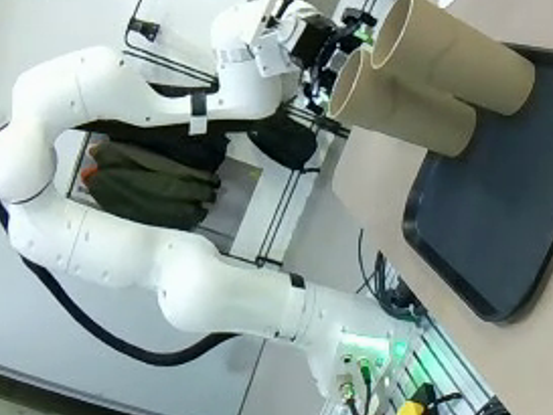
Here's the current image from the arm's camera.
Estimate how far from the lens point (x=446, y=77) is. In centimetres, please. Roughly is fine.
71 cm.

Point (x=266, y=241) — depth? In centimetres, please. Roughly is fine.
488 cm.

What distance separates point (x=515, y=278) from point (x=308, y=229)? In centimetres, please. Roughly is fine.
392 cm.

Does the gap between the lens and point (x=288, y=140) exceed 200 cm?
Yes.

